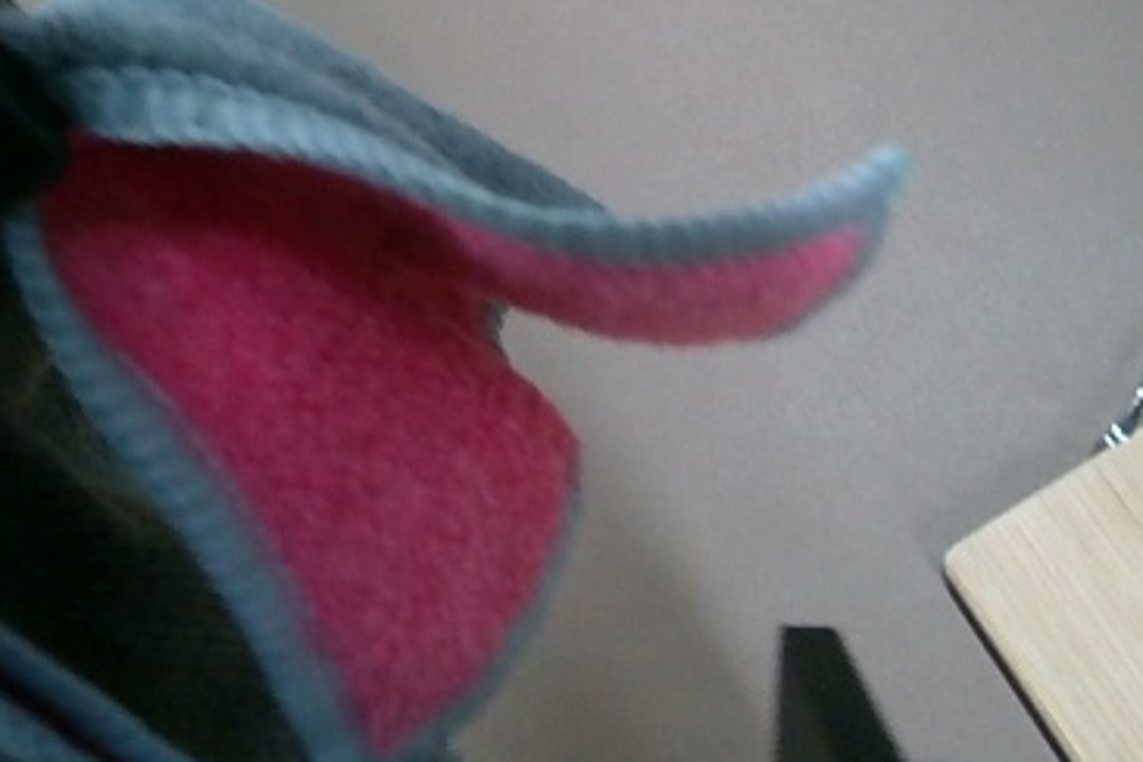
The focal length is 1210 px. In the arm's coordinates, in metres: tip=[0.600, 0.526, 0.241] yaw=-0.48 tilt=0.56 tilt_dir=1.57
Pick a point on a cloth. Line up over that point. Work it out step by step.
Cloth: pixel (182, 488)
Spot straight below the gripper: (462, 660)
Offset right in the picture ~ -0.002 m
Offset up in the picture ~ 0.013 m
Picture right, in the arm's axes = (cos(yaw), sin(yaw)) = (cos(-0.48), sin(-0.48)) = (0.887, -0.462)
Picture up, in the arm's axes = (-sin(yaw), cos(yaw)) = (0.462, 0.887)
Move = offset right * picture right + offset up * picture up = -0.002 * (0.887, -0.462) + 0.013 * (0.462, 0.887) = (0.004, 0.012) m
New position = tip + move = (0.600, 0.526) + (0.004, 0.012) = (0.604, 0.538) m
Distance to move = sqrt(0.004**2 + 0.012**2) = 0.013 m
Already lined up (within 0.02 m)? 0.013 < 0.02, so yes
